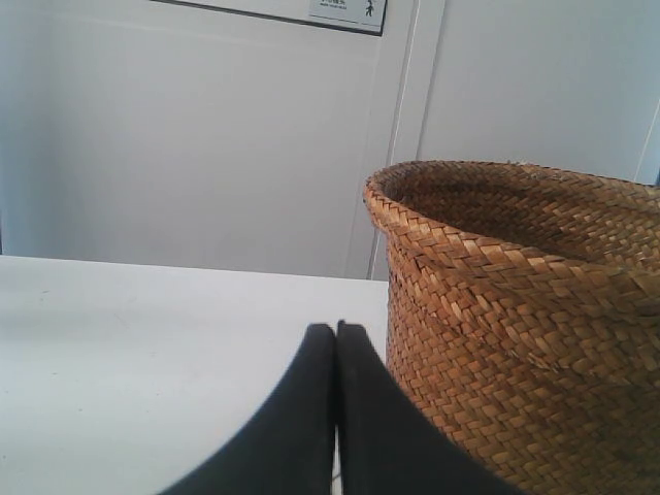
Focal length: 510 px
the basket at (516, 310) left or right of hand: right
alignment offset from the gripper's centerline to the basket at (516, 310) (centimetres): right: 9 / down: 5
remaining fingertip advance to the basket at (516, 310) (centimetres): 11
